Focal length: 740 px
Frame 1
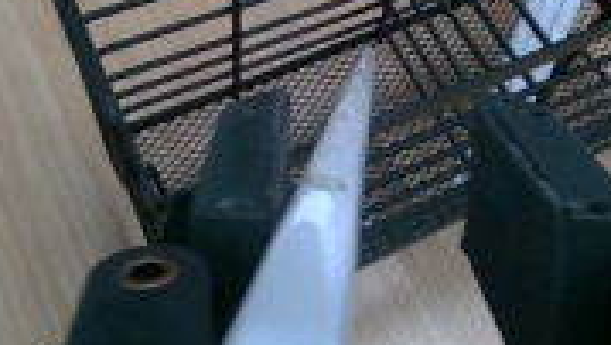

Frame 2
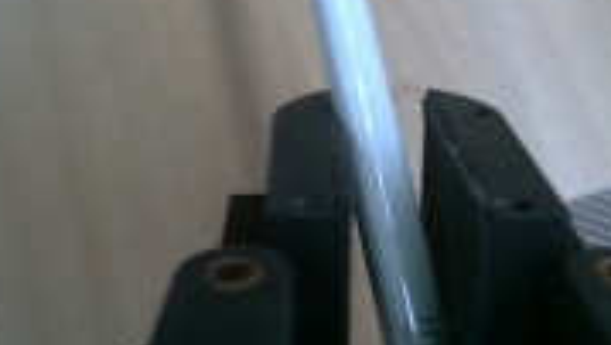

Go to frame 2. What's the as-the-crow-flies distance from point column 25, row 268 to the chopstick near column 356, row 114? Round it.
~4 in.
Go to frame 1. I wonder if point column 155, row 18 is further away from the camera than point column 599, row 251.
Yes.
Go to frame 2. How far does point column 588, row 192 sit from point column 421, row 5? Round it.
~2 in.
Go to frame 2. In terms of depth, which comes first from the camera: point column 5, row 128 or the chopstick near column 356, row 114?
The chopstick near column 356, row 114.
